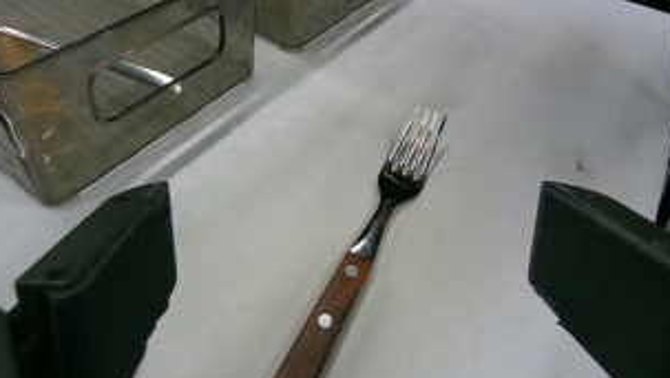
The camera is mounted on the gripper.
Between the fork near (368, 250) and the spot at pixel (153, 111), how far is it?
About 129 millimeters.
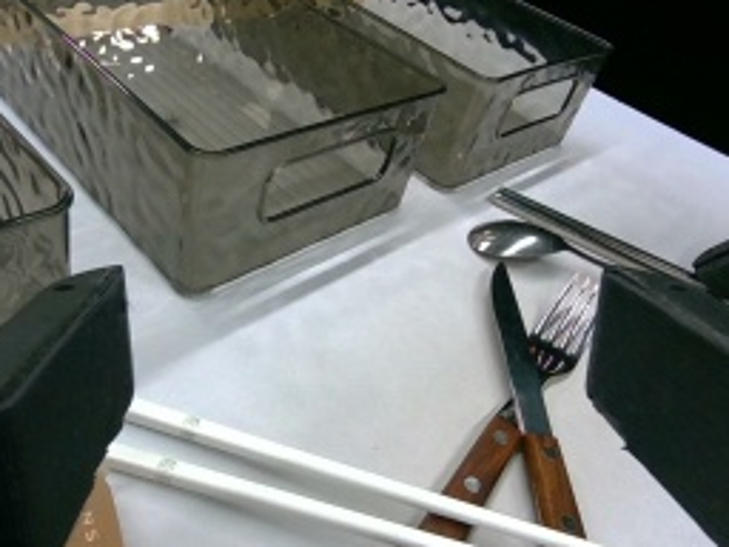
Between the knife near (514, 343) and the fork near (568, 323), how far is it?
About 47 millimeters.
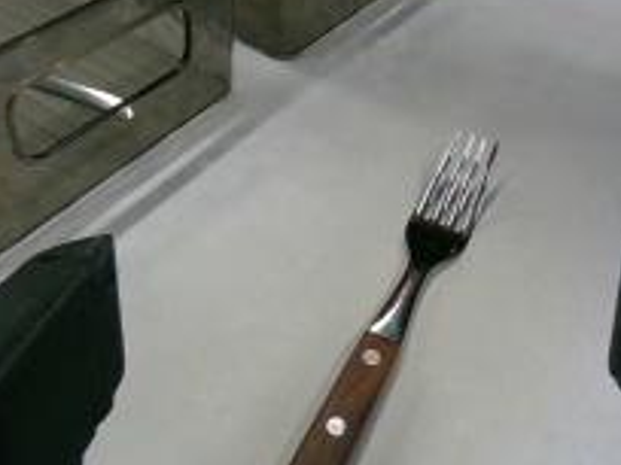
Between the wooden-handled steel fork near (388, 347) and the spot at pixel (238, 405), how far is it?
About 51 millimeters.
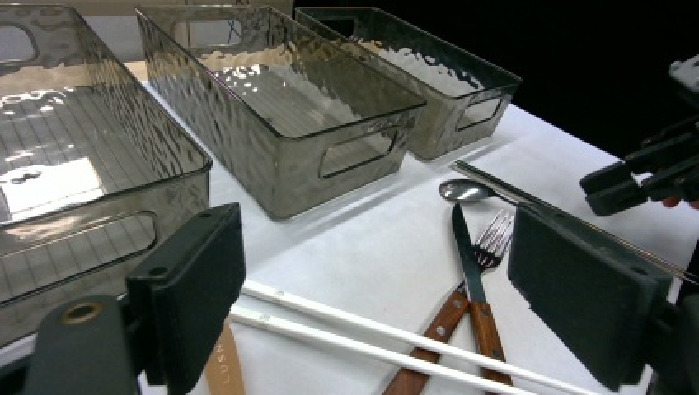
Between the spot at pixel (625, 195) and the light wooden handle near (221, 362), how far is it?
About 343 millimeters.
